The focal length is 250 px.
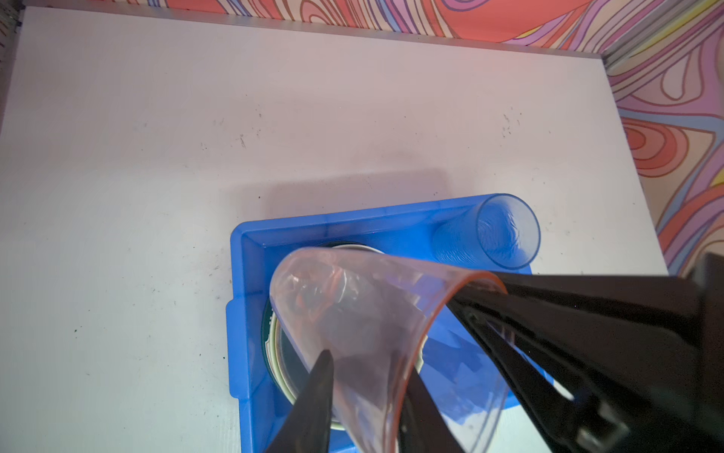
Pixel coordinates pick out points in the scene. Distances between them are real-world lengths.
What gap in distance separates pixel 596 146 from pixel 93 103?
0.912 metres

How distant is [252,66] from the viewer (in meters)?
0.432

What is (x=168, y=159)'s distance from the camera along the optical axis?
14.80 inches

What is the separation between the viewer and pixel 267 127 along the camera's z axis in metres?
0.414

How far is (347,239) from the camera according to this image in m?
0.396

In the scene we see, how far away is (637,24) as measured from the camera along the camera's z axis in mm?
563

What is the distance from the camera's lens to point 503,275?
0.117 metres

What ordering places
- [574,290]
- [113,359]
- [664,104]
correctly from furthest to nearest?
[664,104] > [113,359] > [574,290]

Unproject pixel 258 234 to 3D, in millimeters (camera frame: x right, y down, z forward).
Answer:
(-125, 14, 298)

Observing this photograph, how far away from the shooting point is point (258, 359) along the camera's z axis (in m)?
0.285

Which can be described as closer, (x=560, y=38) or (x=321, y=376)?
(x=321, y=376)

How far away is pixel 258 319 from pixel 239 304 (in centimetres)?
4.3

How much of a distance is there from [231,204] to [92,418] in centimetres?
28.5

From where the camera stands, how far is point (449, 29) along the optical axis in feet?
1.753

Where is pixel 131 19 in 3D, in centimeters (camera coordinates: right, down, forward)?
(-37.8, -30.7, 41.0)

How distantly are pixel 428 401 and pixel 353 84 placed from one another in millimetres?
484

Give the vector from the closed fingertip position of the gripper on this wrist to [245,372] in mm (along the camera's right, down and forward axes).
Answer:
(-119, 91, 161)

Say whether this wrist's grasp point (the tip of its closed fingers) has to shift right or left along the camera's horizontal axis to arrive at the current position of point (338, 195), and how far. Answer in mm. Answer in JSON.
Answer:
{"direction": "left", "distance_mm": 41}

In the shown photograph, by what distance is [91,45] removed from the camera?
1.278 ft

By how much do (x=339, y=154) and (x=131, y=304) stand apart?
0.349 metres

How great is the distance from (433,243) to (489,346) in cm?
30.2

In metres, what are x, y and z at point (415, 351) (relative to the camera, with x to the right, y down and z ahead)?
(0.015, 0.036, 0.075)

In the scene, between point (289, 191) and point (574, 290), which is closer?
point (574, 290)

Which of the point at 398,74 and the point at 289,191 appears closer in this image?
the point at 289,191

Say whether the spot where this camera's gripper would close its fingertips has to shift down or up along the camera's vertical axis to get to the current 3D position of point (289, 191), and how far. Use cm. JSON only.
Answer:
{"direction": "up", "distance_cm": 9.5}

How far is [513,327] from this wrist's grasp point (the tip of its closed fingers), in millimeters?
63

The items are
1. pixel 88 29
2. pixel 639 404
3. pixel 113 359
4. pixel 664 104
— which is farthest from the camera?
pixel 664 104
